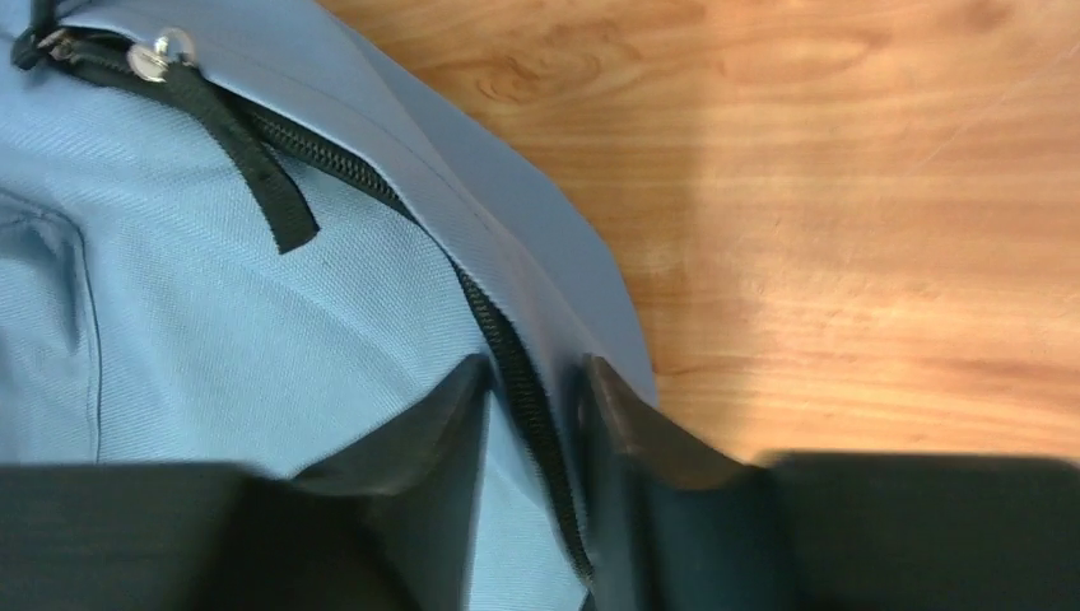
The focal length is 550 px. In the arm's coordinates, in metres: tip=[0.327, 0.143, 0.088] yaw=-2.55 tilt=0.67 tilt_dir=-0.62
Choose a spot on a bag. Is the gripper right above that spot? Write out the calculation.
Bag: at (331, 420)
Where the gripper would land: (512, 368)
Error right in the image ≈ -0.056 m
Error up in the image ≈ -0.020 m
Image right, in the arm's axes = (cos(yaw), sin(yaw)) = (cos(-2.55), sin(-2.55)) = (-0.830, -0.558)
Image up, in the arm's axes = (-sin(yaw), cos(yaw)) = (0.558, -0.830)
Move = error right × image right + error up × image up = -0.056 × (-0.830, -0.558) + (-0.020) × (0.558, -0.830) = (0.035, 0.048) m
Goal = tip + move = (0.327, 0.143) + (0.035, 0.048) = (0.362, 0.191) m
Distance to move = √(0.035² + 0.048²) = 0.059 m
Lined up (within 0.02 m)? 0.059 ≥ 0.02, so no
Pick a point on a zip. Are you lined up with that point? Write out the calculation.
Zip: at (92, 54)
Where the gripper would land: (512, 368)
Error right in the image ≈ -0.094 m
Error up in the image ≈ 0.081 m
Image right, in the arm's axes = (cos(yaw), sin(yaw)) = (cos(-2.55), sin(-2.55)) = (-0.830, -0.558)
Image up, in the arm's axes = (-sin(yaw), cos(yaw)) = (0.558, -0.830)
Move = error right × image right + error up × image up = -0.094 × (-0.830, -0.558) + 0.081 × (0.558, -0.830) = (0.123, -0.015) m
Goal = tip + move = (0.327, 0.143) + (0.123, -0.015) = (0.450, 0.128) m
Distance to move = √(0.123² + (-0.015)²) = 0.124 m
Lined up (within 0.02 m)? 0.124 ≥ 0.02, so no
